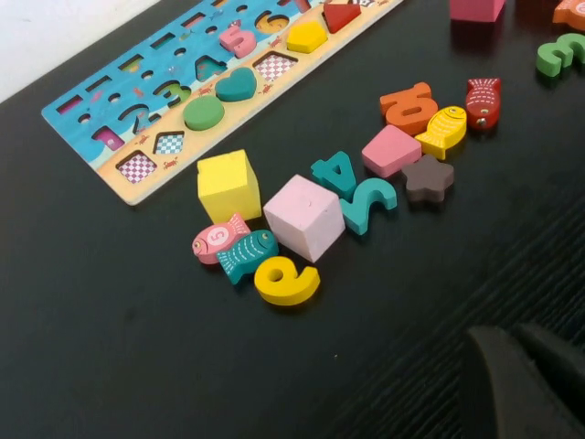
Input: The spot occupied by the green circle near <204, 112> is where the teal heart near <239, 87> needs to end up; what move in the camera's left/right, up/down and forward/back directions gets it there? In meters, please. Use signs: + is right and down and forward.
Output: (-0.030, 0.022, -0.004)
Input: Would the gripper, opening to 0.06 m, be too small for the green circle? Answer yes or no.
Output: No.
